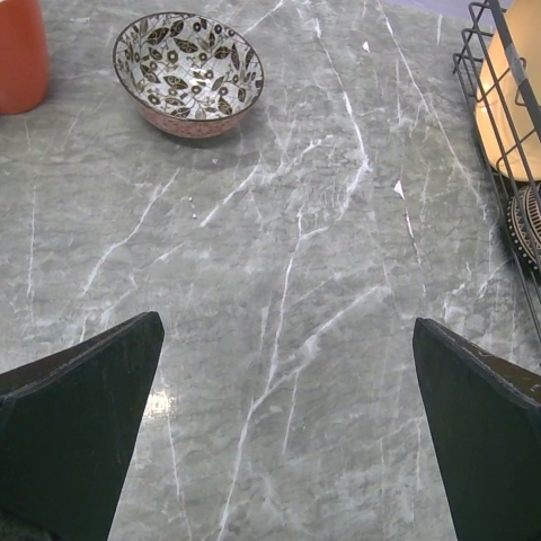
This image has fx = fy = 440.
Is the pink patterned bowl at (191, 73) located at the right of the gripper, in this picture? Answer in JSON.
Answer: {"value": false}
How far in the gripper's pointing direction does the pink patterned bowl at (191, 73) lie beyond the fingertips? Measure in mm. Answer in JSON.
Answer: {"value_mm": 311}
